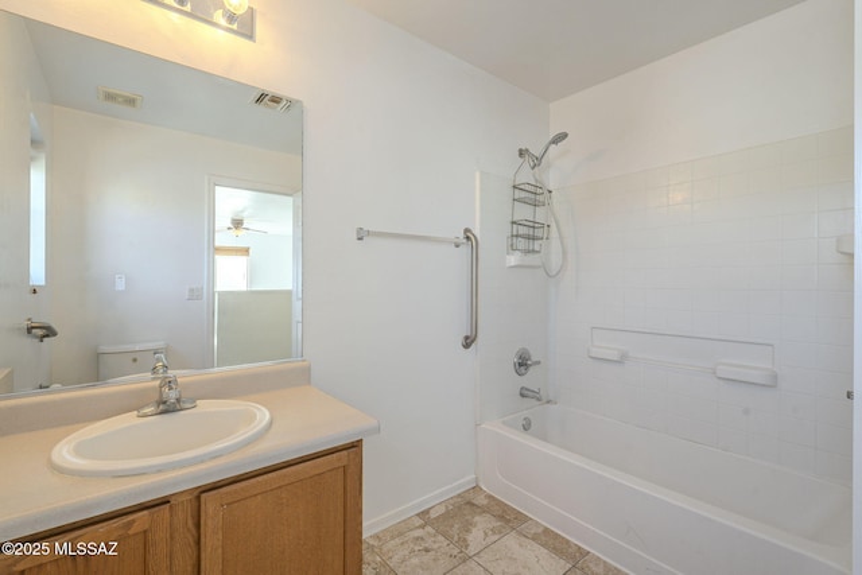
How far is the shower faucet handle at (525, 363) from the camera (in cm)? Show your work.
Edge pixels: (518, 376), (539, 360)
True span ≈ 17.2 cm
Span in pixels = √((539 - 518)² + (376 - 360)²) = 26 px
Focal length ≈ 380 px
Depth = focal length × true span / span in pixels = 380 × 17.2 / 26 = 251.4 cm
